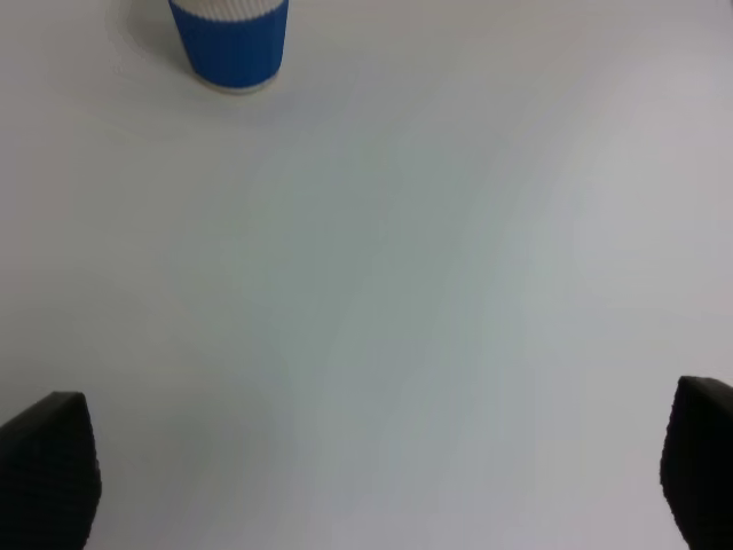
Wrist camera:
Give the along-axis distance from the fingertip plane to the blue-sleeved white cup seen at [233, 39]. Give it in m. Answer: Approx. 0.230 m
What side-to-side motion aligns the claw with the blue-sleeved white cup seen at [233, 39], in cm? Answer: Left 5.6 cm
